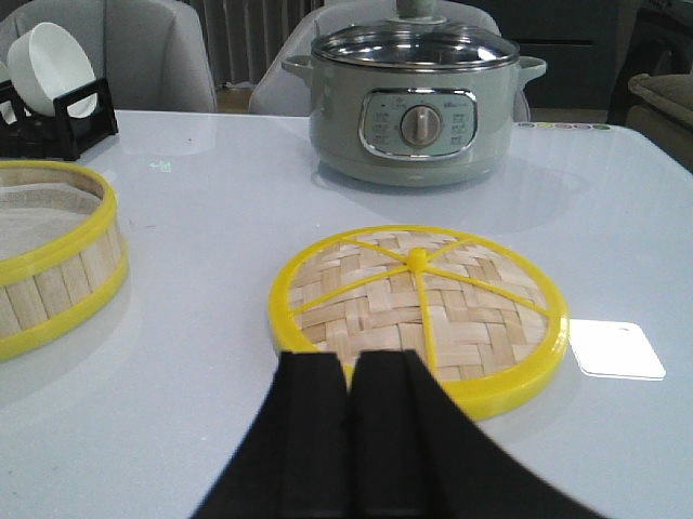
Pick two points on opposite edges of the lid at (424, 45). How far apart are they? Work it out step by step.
Physical size ≈ 22.9 cm
Opposite edges: (313, 43), (518, 48)
Size in the image = √((518 − 313)² + (48 − 43)²) = 205 px
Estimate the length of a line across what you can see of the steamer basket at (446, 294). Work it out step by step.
Physical size ≈ 21.3 cm
Opposite edges: (287, 265), (562, 356)
Size in the image = √((562 − 287)² + (356 − 265)²) = 290 px
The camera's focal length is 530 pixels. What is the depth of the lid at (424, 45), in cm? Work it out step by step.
Depth = focal length × physical size ÷ size in the image = 530 × 22.9 ÷ 205 = 59.2 cm
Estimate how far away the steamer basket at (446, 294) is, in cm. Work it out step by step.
Depth = focal length × physical size ÷ size in the image = 530 × 21.3 ÷ 290 = 38.9 cm
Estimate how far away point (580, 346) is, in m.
0.38
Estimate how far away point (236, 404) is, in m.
0.33
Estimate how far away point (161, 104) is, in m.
0.97
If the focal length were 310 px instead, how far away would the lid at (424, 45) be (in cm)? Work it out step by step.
Depth = focal length × physical size ÷ size in the image = 310 × 22.9 ÷ 205 = 34.6 cm
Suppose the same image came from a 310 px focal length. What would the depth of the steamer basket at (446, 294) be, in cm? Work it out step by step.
Depth = focal length × physical size ÷ size in the image = 310 × 21.3 ÷ 290 = 22.8 cm
